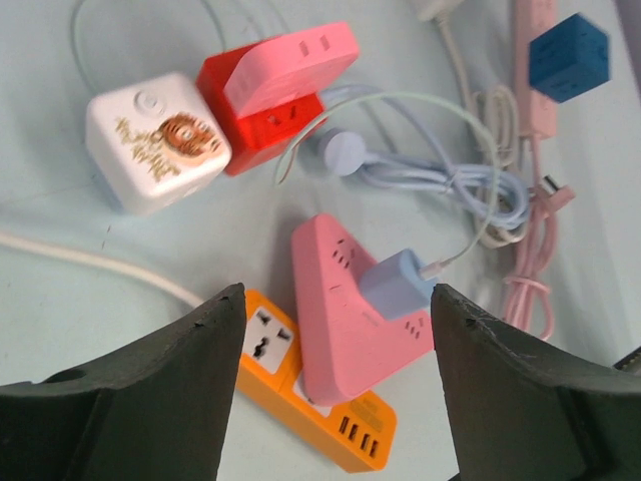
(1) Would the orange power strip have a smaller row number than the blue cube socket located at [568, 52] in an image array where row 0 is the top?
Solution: no
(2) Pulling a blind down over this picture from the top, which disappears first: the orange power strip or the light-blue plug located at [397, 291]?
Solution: the light-blue plug
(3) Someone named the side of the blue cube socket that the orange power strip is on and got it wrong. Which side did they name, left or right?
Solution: right
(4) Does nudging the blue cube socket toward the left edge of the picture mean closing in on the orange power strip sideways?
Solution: yes
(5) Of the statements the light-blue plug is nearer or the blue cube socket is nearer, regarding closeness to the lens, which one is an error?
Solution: the blue cube socket is nearer
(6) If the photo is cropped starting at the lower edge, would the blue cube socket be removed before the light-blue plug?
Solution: no
